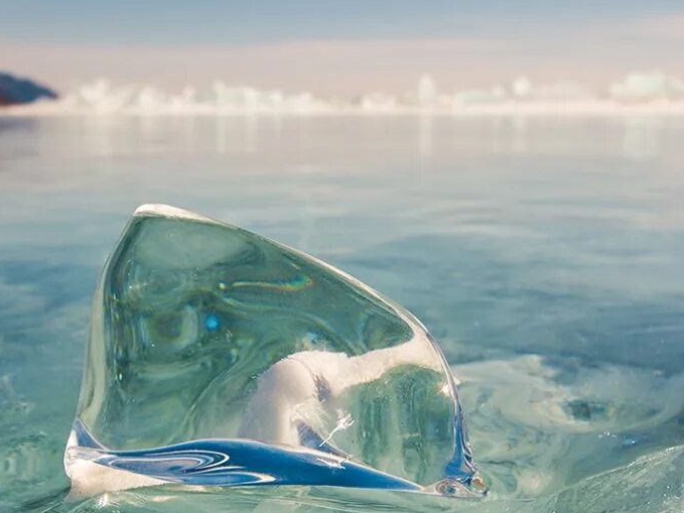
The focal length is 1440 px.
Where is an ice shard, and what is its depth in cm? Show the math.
Pixel: (257, 373)
Edges: (91, 330), (460, 423)
Size in pixels = √((460 − 91)² + (423 − 330)²) = 381 px
True size ≈ 20.0 cm
Depth = focal length × true size ÷ size in pixels = 1440 × 20.0 ÷ 381 = 75.6 cm
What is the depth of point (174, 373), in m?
0.757
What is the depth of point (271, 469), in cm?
72.8
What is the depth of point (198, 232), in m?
0.774
